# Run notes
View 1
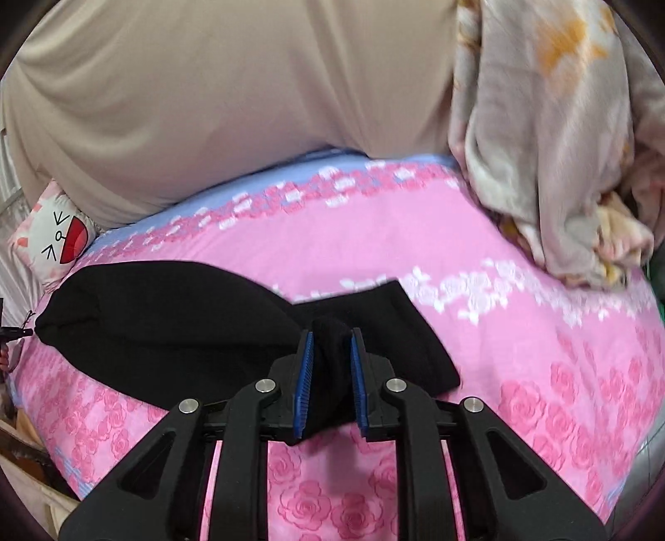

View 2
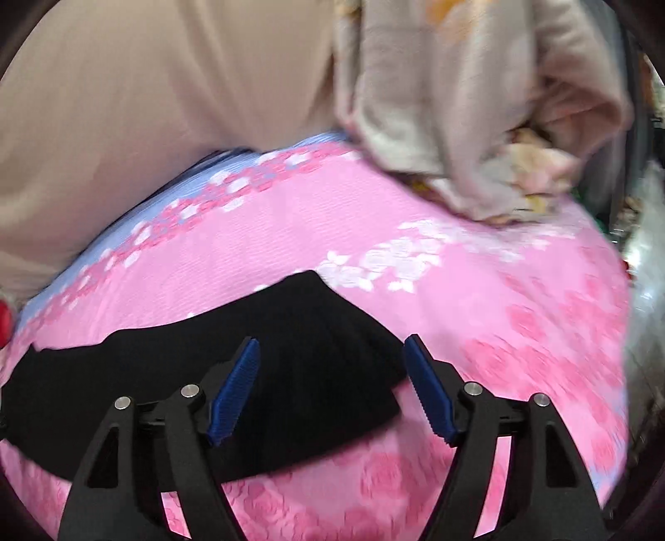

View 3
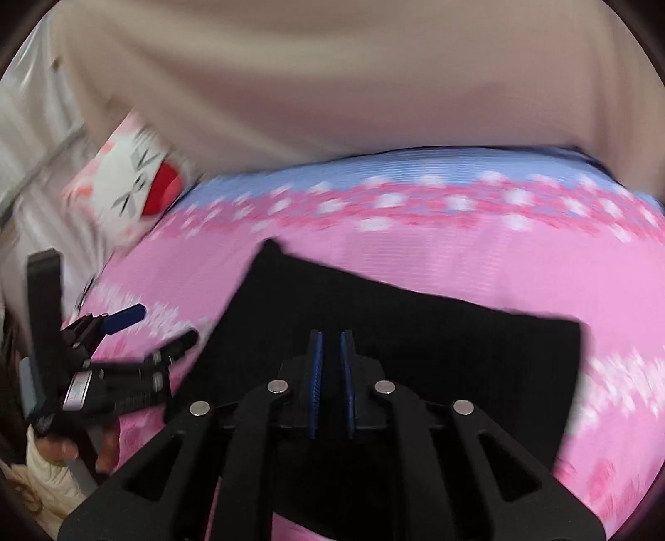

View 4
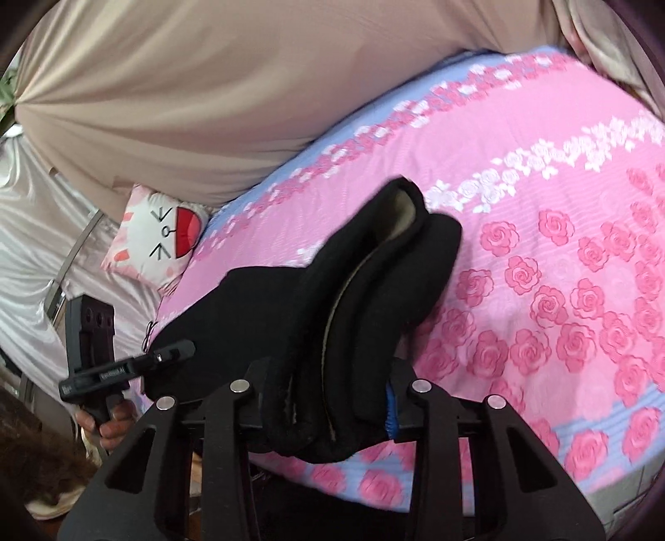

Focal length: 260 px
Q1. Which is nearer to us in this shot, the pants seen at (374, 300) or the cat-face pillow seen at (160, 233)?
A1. the pants

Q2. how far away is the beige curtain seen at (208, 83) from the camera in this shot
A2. 35.0 centimetres

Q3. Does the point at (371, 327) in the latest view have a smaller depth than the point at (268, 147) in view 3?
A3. yes

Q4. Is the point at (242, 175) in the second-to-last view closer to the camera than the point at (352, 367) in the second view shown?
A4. no

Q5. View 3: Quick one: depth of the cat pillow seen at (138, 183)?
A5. 51.1 centimetres

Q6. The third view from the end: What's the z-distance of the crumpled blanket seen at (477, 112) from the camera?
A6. 16.4 centimetres

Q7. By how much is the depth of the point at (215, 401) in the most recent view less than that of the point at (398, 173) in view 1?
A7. 31.3 centimetres

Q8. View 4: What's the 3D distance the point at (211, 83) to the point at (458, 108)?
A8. 43.9 centimetres

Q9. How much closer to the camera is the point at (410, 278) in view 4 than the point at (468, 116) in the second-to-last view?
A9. 14.9 centimetres

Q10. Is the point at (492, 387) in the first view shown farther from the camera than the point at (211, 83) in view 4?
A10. no

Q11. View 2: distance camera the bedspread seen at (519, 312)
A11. 15.0 centimetres

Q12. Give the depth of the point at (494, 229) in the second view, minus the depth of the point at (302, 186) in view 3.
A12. -21.9 centimetres

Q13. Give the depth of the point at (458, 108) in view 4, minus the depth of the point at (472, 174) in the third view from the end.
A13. 9.7 centimetres

